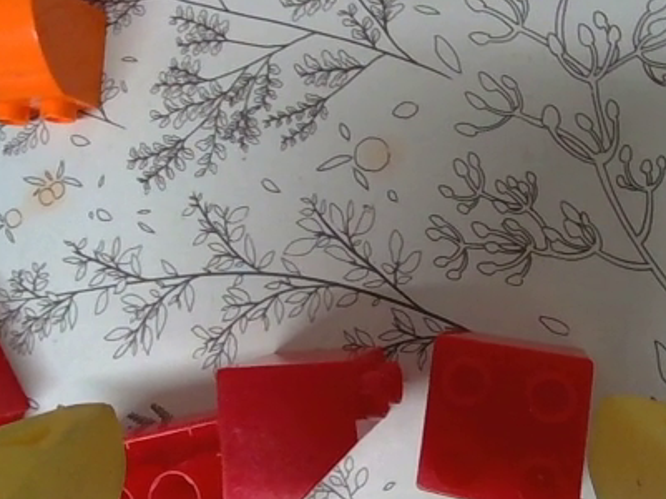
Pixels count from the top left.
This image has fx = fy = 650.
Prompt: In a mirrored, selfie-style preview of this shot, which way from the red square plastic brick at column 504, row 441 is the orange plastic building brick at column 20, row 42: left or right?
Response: right

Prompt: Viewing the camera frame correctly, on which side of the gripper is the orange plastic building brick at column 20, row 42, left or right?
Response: left

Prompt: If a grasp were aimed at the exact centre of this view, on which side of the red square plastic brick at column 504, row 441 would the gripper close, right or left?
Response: left

